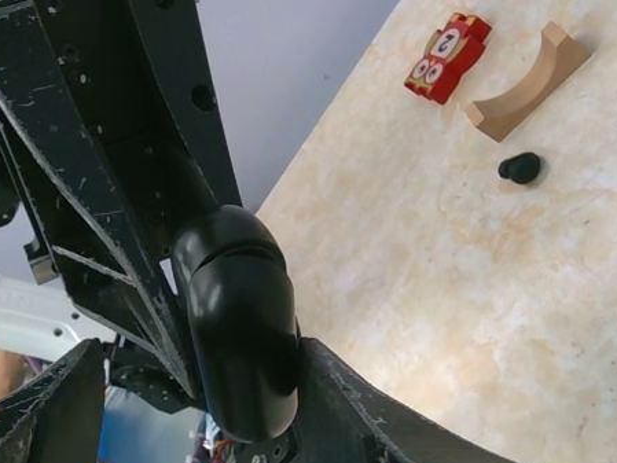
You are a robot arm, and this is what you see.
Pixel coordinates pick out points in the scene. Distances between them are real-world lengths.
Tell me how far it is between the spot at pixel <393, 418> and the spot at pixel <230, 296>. 4.5 cm
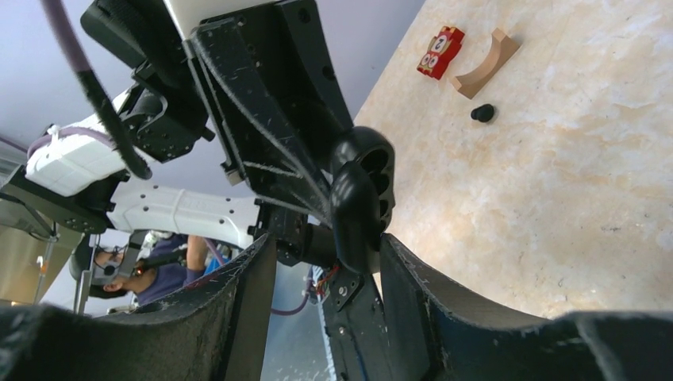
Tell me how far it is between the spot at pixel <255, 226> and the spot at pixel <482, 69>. 35.3 cm
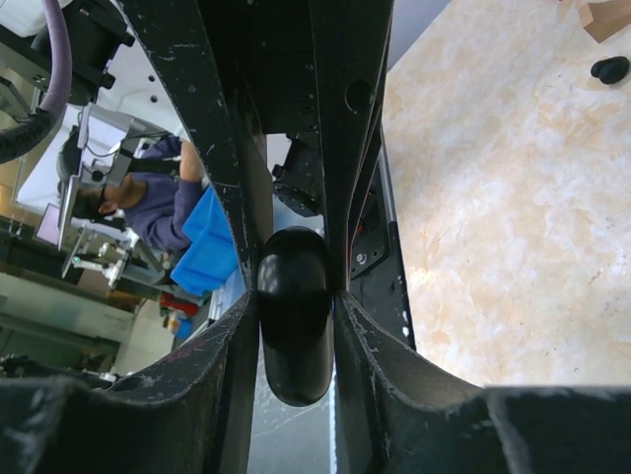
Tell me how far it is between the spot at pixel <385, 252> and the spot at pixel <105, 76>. 34.0 cm
